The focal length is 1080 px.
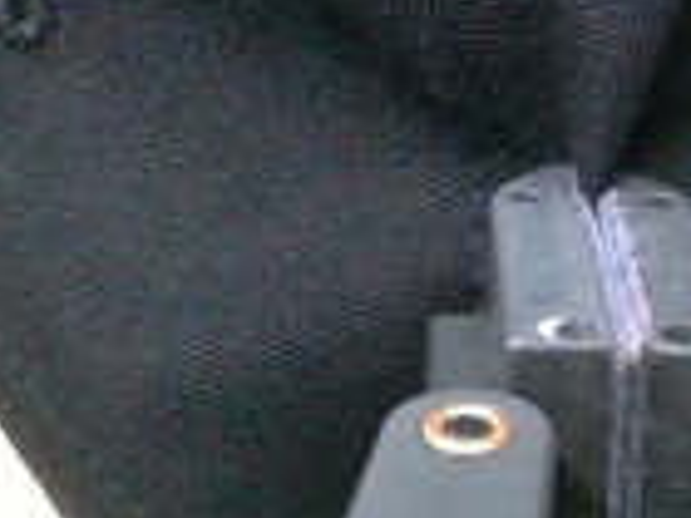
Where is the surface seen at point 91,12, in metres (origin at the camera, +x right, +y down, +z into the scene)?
(-0.027, -0.026, 0.116)

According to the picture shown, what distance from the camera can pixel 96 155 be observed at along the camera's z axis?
0.12 meters

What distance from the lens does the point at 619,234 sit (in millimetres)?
91

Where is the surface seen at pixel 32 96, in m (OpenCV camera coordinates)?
(-0.034, -0.018, 0.124)

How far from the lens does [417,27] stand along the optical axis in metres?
0.10

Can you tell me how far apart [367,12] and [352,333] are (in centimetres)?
3.0

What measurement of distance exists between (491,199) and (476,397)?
1.36 inches

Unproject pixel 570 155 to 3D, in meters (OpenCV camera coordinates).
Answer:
(0.022, -0.010, 0.102)

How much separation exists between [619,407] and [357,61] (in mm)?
45

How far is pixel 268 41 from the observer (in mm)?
107

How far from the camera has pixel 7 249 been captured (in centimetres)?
12.9

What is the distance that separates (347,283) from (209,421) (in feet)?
0.07

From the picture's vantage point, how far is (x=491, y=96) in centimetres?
10.1

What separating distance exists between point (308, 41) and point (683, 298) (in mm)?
46

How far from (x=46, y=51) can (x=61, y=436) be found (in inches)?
1.69

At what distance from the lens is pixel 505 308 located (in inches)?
3.20

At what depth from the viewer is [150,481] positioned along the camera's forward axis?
11.7 centimetres

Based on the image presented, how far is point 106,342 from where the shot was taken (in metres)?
0.12
